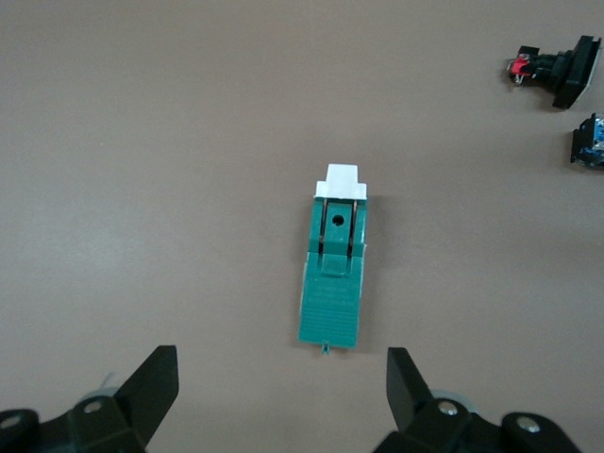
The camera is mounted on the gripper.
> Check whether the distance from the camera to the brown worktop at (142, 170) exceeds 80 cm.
No
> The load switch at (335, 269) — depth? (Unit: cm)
I'd say 28 cm.
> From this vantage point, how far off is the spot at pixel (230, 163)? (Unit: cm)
34 cm from the camera.
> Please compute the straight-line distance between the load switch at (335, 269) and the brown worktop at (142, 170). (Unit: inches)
About 8 in apart.
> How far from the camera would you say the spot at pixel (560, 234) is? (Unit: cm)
The spot at pixel (560, 234) sits about 31 cm away.
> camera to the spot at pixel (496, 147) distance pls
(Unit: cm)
The camera is 33 cm from the spot at pixel (496, 147).
